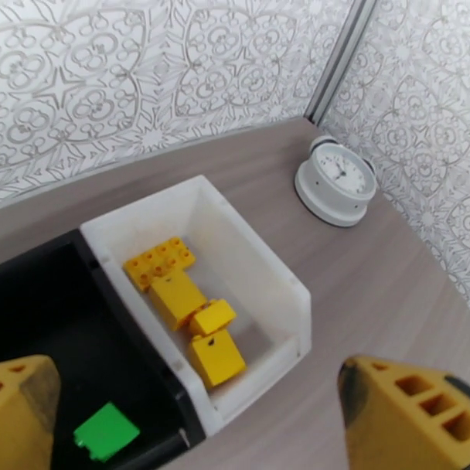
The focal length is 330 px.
If I tell the robot to shift its gripper leftward in the camera frame, will that help it reach the green lego at (105, 431)?
yes
To set a cup down right next to the black container at (23, 324), which side of the image should it go on, left or right?
left
Pulling the green lego at (105, 431) toward the side edge of the photo it's closest to: right or left?
left
In photo terms, if a rope tied to the black container at (23, 324) is pulled rightwards, does the black container at (23, 324) move away from the centre or toward the centre?
toward the centre
